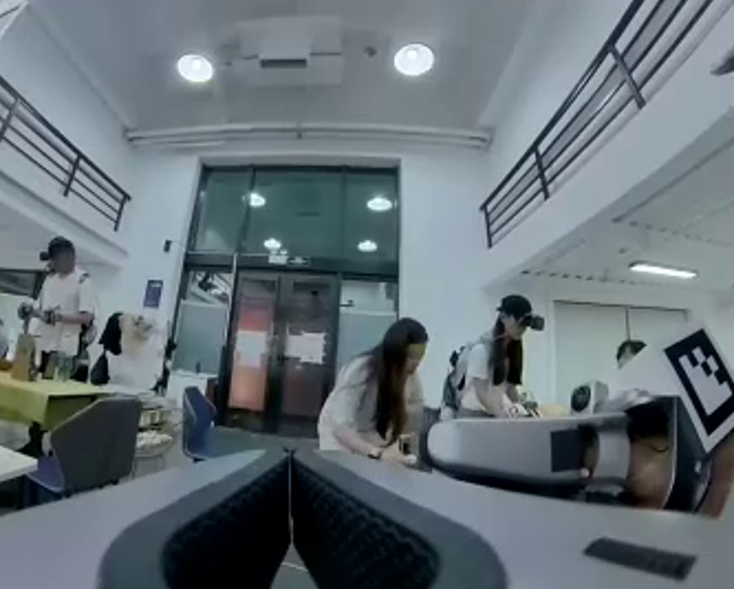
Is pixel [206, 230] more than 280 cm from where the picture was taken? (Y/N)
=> Y
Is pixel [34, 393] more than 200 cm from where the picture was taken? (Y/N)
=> N
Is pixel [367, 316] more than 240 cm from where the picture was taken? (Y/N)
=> Y
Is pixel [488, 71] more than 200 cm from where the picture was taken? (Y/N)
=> Y
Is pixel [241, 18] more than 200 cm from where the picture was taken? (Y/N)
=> Y
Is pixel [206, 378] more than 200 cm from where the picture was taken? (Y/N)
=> Y
